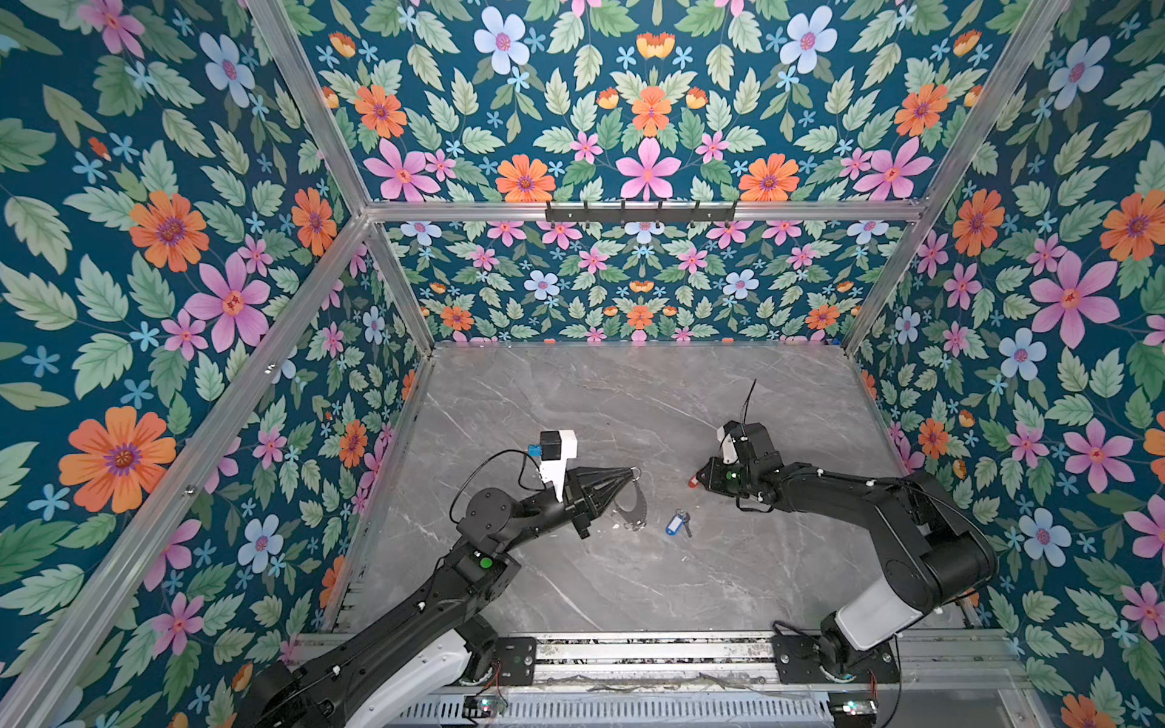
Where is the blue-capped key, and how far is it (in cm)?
(676, 521), 91.5 cm
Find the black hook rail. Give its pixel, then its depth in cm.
(588, 215), 93.5 cm
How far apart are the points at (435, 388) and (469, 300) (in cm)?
24.5
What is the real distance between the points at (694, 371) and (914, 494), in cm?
68.6
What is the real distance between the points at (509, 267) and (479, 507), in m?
0.696
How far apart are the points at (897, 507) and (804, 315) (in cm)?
81.3
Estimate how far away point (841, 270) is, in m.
1.094
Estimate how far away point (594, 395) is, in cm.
113.6
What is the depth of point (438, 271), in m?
1.082
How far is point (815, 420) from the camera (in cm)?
107.9
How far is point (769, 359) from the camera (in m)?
1.208
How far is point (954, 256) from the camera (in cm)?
89.6
